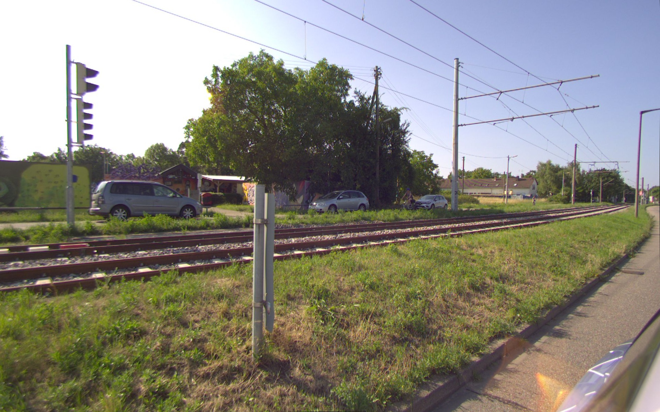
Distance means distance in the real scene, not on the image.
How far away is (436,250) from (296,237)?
500cm

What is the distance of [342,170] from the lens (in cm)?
2650

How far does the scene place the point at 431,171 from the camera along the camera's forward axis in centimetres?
5350

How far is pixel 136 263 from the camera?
230 inches

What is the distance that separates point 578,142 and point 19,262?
73.3 meters

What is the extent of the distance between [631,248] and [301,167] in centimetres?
2087

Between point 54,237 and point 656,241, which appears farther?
point 656,241

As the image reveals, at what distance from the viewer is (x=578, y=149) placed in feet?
194

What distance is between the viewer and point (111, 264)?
5.57 m

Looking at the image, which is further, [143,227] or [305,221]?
[305,221]

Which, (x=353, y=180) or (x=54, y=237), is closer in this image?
(x=54, y=237)

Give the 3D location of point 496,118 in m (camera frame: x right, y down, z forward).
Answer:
(10.50, -4.91, 20.92)

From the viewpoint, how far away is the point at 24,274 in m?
4.88

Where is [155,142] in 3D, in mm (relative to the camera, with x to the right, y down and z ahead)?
(-30225, -10207, 60597)

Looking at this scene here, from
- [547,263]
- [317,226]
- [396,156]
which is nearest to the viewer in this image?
[547,263]

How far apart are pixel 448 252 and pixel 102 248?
6.75 meters

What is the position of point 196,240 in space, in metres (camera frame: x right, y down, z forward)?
(-3.64, 1.04, 9.63)

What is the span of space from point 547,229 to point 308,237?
7523 mm

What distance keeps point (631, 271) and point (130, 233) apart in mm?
12525

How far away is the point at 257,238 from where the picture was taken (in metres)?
9.26

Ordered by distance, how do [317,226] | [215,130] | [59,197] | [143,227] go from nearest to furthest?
[143,227] → [317,226] → [59,197] → [215,130]

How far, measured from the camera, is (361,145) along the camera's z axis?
28.4m

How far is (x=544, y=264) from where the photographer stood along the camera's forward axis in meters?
6.57
